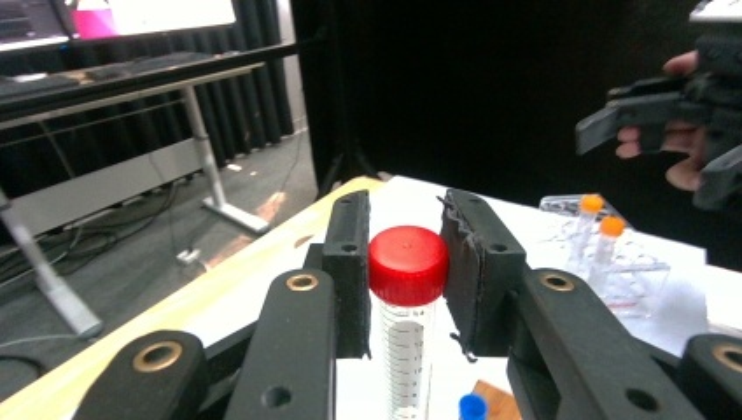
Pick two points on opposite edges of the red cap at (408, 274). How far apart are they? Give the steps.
Physical span ≈ 2.0 cm
Edge pixels: (408, 226), (408, 305)
Span in pixels = 305 - 226 = 79 px
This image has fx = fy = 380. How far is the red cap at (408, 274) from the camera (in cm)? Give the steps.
Distance = focal length × physical span / span in pixels = 380 × 2.0 / 79 = 9.6 cm
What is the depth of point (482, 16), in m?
1.151
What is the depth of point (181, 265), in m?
1.611
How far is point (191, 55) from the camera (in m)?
1.472
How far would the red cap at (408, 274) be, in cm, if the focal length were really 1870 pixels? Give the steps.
Distance = focal length × physical span / span in pixels = 1870 × 2.0 / 79 = 47.3 cm
